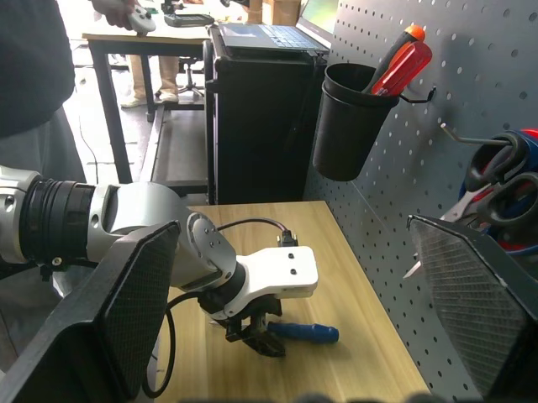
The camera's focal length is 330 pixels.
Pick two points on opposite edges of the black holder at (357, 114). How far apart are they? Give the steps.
Actual size ≈ 13.5 cm
Opposite edges: (349, 179), (364, 65)
Apparent size = √((364 − 349)² + (179 − 65)²) = 115 px
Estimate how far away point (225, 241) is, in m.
0.315
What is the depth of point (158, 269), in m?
0.088
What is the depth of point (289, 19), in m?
1.255
